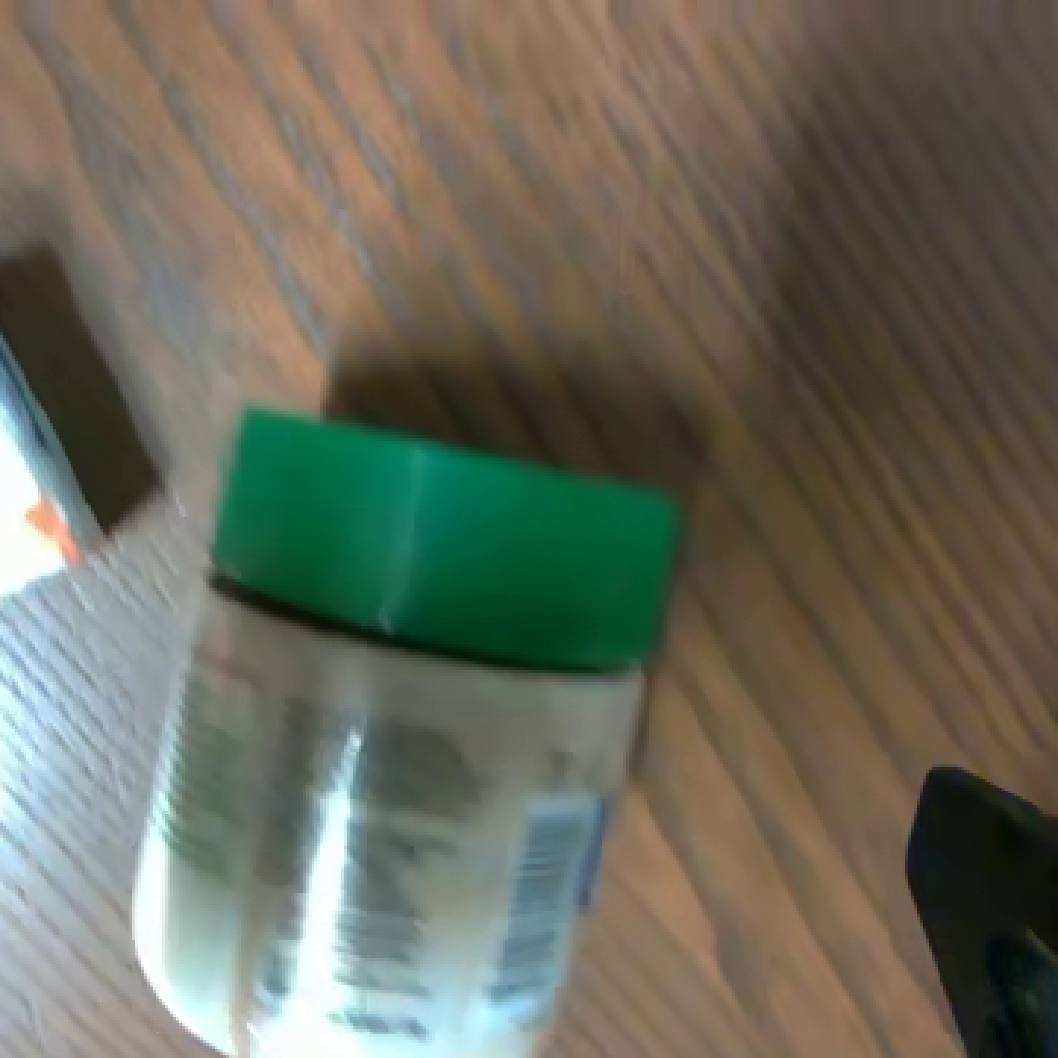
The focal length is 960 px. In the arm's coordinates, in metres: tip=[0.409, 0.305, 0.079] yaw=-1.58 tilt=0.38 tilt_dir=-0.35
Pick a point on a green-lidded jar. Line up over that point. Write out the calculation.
Green-lidded jar: at (415, 559)
Going straight down, the gripper lands at: (382, 800)
Gap right in the picture ≈ 0.005 m
Gap up in the picture ≈ 0.029 m
Picture right, in the arm's axes = (cos(yaw), sin(yaw)) = (cos(-1.58), sin(-1.58)) = (-0.009, -1.000)
Picture up, in the arm's axes = (-sin(yaw), cos(yaw)) = (1.000, -0.009)
Move = gap right × picture right + gap up × picture up = 0.005 × (-0.009, -1.000) + 0.029 × (1.000, -0.009) = (0.029, -0.005) m
New position = tip + move = (0.409, 0.305) + (0.029, -0.005) = (0.438, 0.300) m
Distance to move = √(0.029² + (-0.005)²) = 0.029 m
Lined up before moving (within 0.02 m)? 0.029 ≥ 0.02, so no
